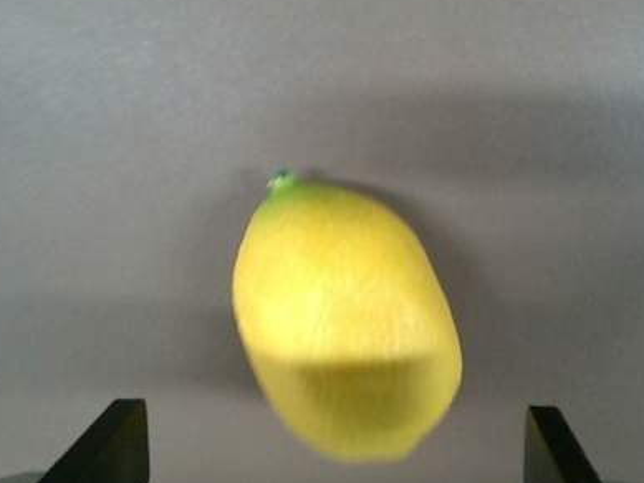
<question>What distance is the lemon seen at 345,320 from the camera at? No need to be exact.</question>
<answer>7 inches</answer>
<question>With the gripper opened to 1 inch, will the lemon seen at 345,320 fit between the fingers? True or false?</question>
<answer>false</answer>
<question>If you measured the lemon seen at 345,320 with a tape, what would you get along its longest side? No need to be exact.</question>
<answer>4 inches</answer>
